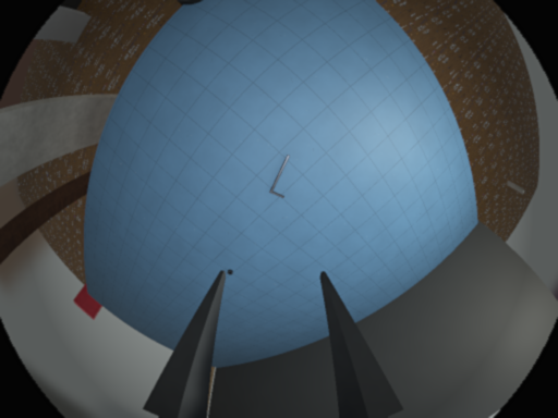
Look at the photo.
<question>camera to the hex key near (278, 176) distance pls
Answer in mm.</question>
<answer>The hex key near (278, 176) sits about 322 mm away.</answer>
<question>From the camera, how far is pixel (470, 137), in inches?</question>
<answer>Its depth is about 39.9 in.</answer>
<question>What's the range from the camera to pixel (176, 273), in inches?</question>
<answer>Its depth is about 17.5 in.</answer>
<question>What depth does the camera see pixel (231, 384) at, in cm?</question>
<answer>71.4 cm.</answer>
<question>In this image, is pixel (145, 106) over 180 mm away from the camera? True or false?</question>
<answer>True.</answer>
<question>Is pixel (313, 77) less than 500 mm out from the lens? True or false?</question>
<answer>True.</answer>
